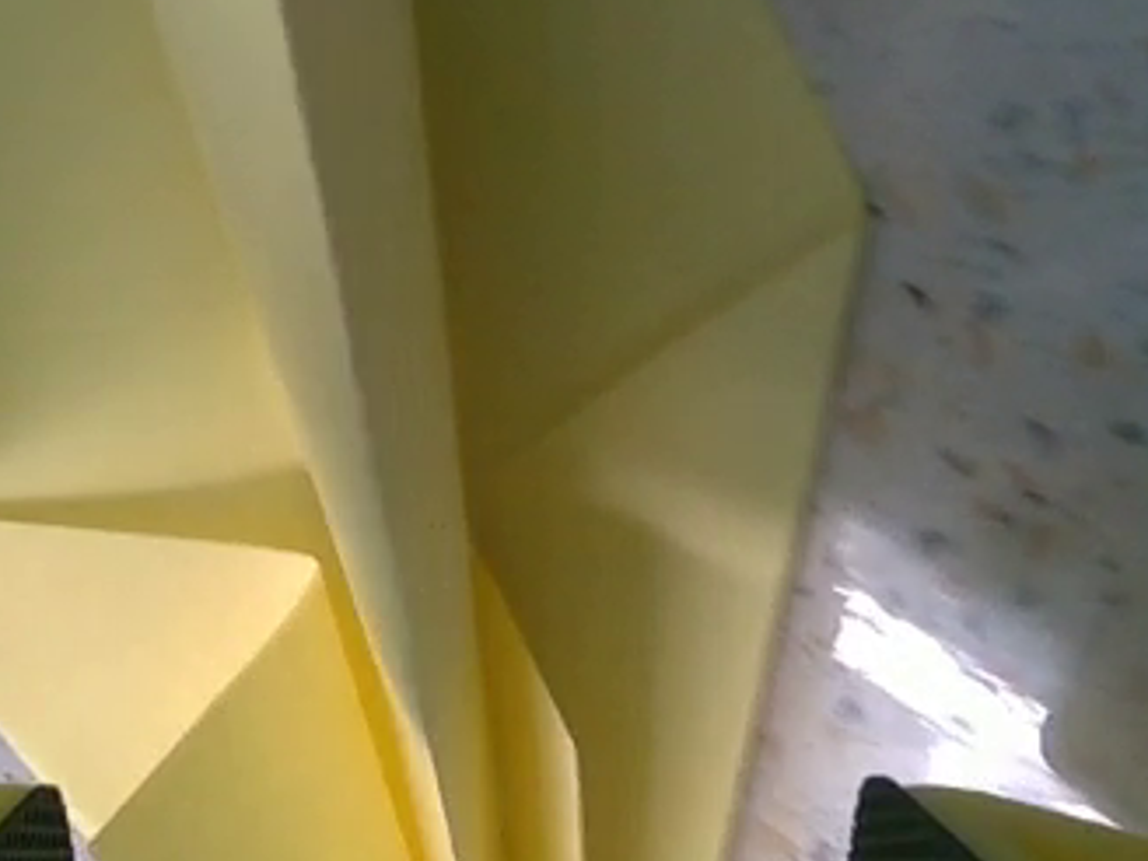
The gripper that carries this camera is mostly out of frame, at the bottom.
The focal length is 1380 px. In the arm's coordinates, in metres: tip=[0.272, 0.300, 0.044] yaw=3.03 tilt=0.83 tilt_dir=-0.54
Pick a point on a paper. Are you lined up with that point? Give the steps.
Paper: at (215, 309)
Going straight down, the gripper lands at: (747, 701)
Error right in the picture ≈ -0.040 m
Error up in the picture ≈ 0.033 m
Picture right, in the arm's axes = (cos(yaw), sin(yaw)) = (cos(3.03), sin(3.03)) = (-0.994, 0.111)
Picture up, in the arm's axes = (-sin(yaw), cos(yaw)) = (-0.111, -0.994)
Move = error right × picture right + error up × picture up = -0.040 × (-0.994, 0.111) + 0.033 × (-0.111, -0.994) = (0.036, -0.037) m
Target = tip + move = (0.272, 0.300) + (0.036, -0.037) = (0.308, 0.263) m
Distance to move = √(0.036² + (-0.037)²) = 0.052 m
Lined up (within 0.02 m)? 0.052 ≥ 0.02, so no
